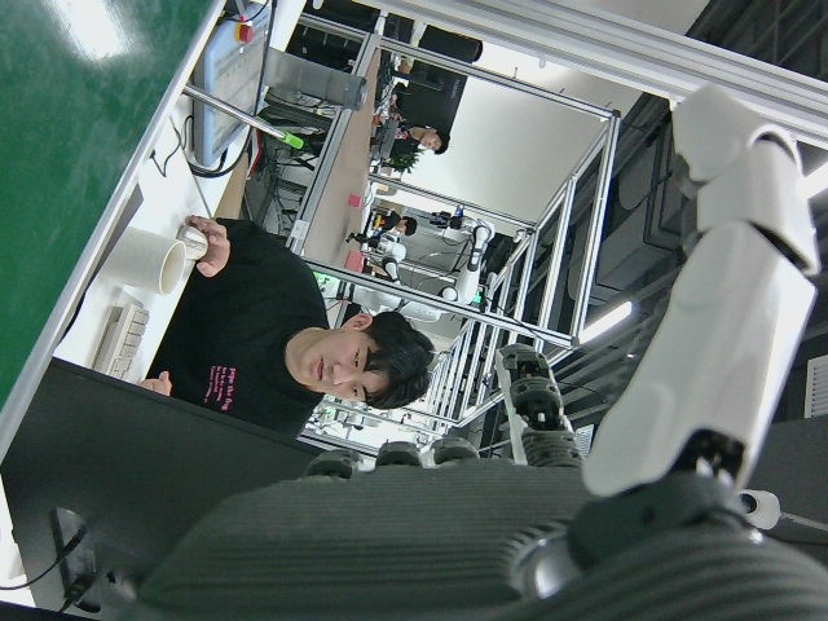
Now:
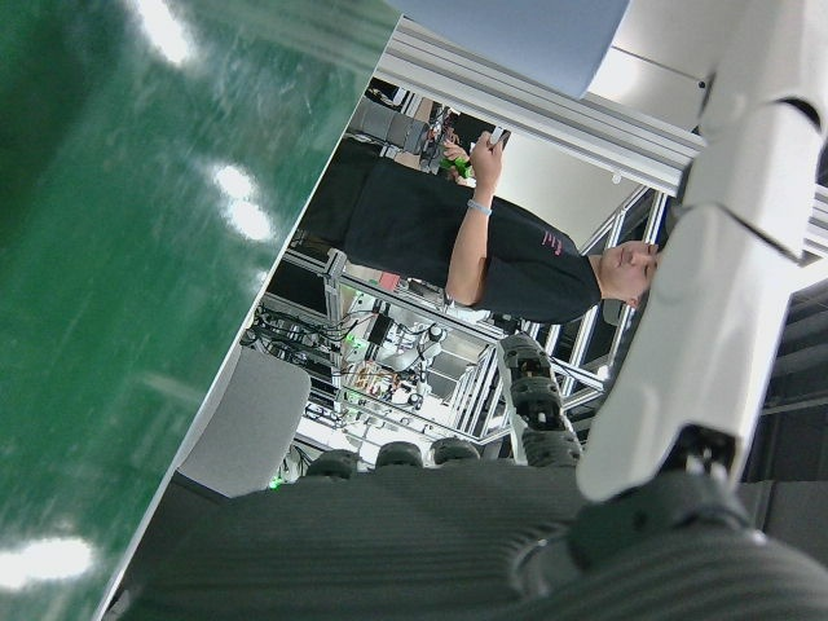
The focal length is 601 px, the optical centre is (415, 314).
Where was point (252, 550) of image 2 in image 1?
on the gripper
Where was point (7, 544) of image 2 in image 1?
out of view
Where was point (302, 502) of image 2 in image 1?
on the gripper
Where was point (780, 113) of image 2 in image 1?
moved
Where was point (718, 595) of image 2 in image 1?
on the gripper
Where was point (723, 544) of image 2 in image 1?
on the gripper
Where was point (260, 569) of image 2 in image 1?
on the gripper
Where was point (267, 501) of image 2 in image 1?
on the gripper
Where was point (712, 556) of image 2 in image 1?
on the gripper
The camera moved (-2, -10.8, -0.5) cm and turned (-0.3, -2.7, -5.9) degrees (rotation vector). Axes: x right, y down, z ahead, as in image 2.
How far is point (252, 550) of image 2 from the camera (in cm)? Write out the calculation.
In image 1: it moves with the camera, so can't triangulate
Depth ≈ 8.3 cm
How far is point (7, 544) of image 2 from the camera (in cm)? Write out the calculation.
In image 1: out of view, so can't triangulate
Depth ≈ 16.6 cm
